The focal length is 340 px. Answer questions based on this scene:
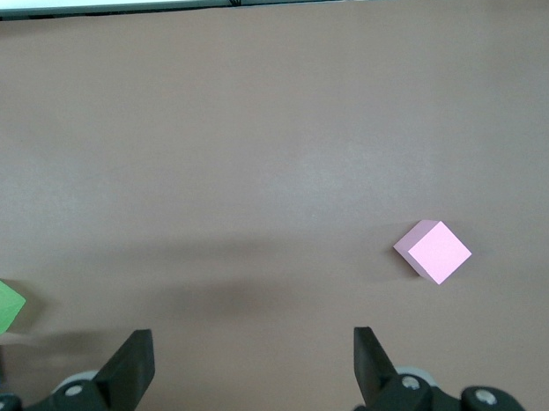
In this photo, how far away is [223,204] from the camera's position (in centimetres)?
51.5

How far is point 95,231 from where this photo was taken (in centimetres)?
52.4

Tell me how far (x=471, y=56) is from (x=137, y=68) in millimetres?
505

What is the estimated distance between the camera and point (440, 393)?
10.5cm

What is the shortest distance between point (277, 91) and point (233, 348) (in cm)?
39.4

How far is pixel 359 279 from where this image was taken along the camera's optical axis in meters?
0.50

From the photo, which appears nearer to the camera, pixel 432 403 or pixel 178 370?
pixel 432 403

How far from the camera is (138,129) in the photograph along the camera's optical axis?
0.52 metres

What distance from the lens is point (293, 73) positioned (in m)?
0.51

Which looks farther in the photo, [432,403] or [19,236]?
[19,236]

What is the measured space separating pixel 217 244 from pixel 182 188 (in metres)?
0.10

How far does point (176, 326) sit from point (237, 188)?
228 millimetres

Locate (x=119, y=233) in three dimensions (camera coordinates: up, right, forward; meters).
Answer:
(-0.043, -0.238, 0.522)

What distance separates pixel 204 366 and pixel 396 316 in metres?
0.30

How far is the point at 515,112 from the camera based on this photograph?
0.49m

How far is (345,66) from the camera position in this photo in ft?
1.67

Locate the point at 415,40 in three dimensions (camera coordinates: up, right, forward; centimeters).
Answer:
(24.7, 21.0, 50.5)

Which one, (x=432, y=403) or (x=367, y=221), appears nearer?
(x=432, y=403)

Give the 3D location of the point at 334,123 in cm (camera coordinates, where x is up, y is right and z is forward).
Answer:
(12.2, 8.9, 50.9)

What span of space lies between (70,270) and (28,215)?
10.9 cm

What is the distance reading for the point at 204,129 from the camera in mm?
518
